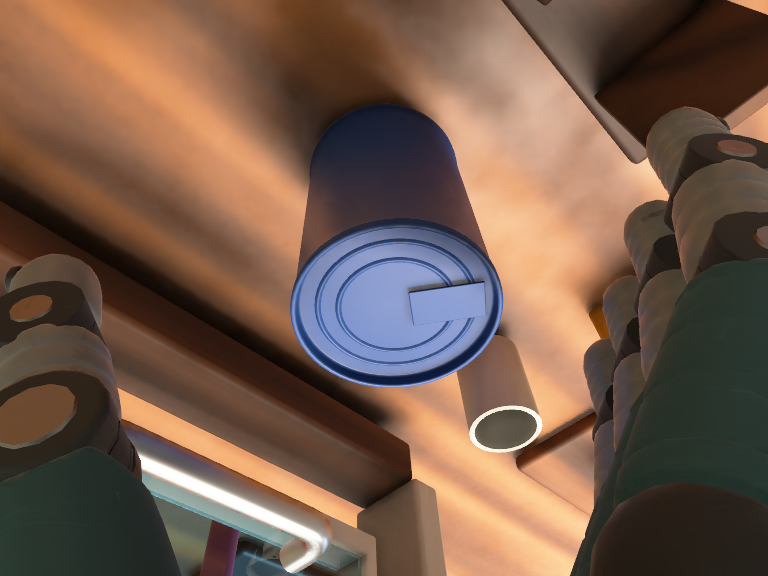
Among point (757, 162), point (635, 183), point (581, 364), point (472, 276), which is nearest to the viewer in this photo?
point (757, 162)

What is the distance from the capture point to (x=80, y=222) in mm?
263

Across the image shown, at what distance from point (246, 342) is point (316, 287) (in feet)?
0.510

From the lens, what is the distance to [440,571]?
0.950 feet

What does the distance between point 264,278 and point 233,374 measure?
5.1cm

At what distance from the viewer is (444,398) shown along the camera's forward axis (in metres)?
0.350

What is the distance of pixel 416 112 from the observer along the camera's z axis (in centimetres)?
23.5

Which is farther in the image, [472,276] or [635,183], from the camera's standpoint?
[635,183]

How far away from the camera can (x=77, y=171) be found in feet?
0.811

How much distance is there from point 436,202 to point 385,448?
19.8 centimetres

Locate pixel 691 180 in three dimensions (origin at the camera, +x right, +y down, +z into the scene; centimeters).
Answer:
(5.5, -1.9, 9.9)

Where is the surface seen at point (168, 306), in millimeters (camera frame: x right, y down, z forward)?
(-105, 9, 269)

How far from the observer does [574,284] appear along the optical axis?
0.299 meters

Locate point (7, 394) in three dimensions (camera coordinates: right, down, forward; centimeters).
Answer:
(-6.6, 1.9, 9.7)

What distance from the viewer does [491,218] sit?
0.271m

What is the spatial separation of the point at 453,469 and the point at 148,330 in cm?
24.0

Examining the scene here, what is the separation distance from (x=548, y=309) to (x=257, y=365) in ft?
0.531

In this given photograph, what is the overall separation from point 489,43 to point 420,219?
10.6cm

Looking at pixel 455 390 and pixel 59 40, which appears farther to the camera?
pixel 455 390

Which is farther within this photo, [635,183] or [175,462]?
[635,183]

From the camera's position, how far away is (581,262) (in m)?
0.290

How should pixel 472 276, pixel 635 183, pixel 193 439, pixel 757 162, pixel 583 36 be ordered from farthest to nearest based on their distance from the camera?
pixel 193 439 → pixel 635 183 → pixel 583 36 → pixel 472 276 → pixel 757 162

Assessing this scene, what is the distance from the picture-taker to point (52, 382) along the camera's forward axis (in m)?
0.099
